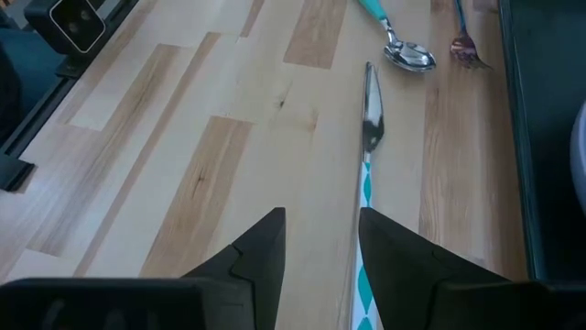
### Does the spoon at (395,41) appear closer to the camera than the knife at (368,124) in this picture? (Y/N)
N

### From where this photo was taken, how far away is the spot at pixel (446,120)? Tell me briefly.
Roughly 245 mm.

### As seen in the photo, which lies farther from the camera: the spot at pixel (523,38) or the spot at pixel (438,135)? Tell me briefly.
The spot at pixel (523,38), by depth.

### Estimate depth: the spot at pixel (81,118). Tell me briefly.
Looks like 256 mm.

